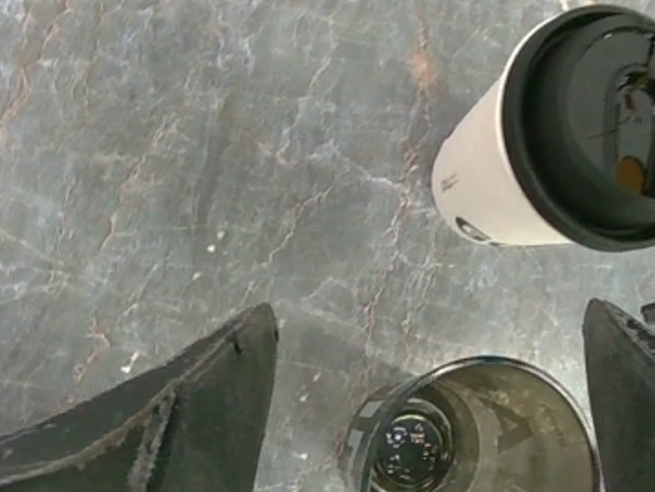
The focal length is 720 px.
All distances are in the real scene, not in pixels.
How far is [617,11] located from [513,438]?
0.584 ft

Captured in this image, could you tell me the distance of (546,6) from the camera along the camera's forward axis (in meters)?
0.376

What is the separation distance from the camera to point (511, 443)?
0.303 meters

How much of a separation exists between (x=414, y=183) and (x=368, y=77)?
5.7cm

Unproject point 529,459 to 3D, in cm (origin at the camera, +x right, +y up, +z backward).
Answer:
(8.3, -8.8, -28.8)

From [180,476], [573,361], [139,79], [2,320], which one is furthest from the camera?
[573,361]

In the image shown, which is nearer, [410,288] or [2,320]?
[2,320]

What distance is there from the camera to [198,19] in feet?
1.112

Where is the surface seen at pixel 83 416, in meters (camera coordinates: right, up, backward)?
(-0.030, -0.021, -0.096)

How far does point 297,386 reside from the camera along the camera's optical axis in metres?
0.328

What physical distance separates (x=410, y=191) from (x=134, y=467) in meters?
0.274

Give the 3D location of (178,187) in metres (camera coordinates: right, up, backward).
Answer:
(-0.064, 0.026, -0.328)

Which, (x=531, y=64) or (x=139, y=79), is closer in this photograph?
(x=531, y=64)

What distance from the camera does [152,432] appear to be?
0.092 m

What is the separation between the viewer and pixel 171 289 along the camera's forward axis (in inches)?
12.70

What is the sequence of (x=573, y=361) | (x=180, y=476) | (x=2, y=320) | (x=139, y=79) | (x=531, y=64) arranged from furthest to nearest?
(x=573, y=361)
(x=139, y=79)
(x=2, y=320)
(x=531, y=64)
(x=180, y=476)

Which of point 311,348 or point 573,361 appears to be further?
point 573,361

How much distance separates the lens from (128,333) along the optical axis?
31.7 cm

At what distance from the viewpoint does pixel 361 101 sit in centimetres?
34.9

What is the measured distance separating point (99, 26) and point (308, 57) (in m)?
0.092

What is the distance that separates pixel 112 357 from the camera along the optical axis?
315 millimetres

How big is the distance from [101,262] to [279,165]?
0.087m

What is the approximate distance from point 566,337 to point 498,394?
0.087 m
